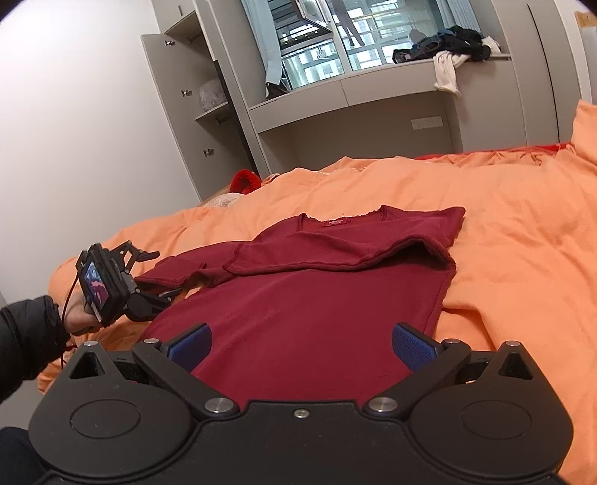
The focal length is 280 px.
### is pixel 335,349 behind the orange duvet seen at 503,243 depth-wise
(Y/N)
N

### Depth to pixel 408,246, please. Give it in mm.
Pixel 408,246 sits about 342 mm away.

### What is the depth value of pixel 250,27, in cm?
Around 173.2 cm.

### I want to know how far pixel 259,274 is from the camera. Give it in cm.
It's about 45.1 cm away.

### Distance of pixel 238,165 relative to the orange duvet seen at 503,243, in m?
They're about 2.440 m apart.

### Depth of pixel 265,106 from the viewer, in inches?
It's roughly 67.2 in from the lens.

